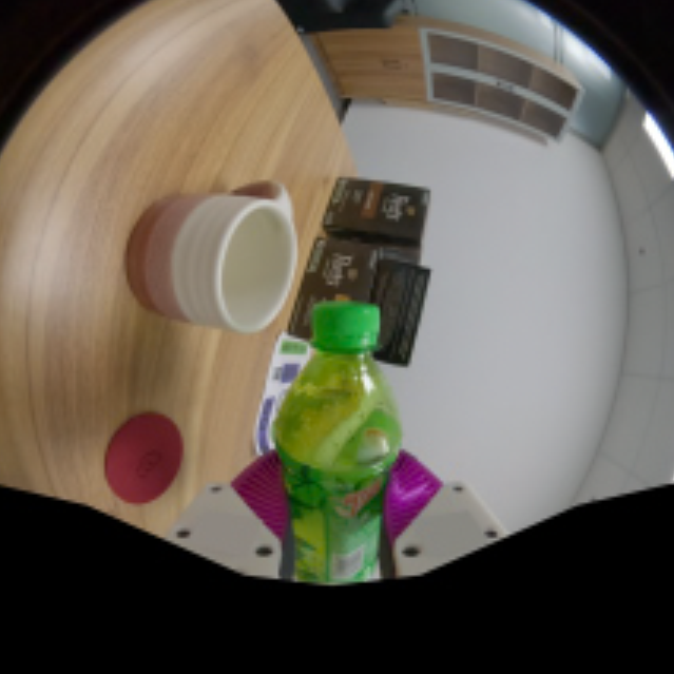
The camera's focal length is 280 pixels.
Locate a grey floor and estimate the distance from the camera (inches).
(533, 267), 50.9 in

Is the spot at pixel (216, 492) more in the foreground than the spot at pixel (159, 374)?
yes

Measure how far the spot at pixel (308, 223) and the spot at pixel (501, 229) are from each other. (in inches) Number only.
60.0

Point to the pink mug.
(219, 261)

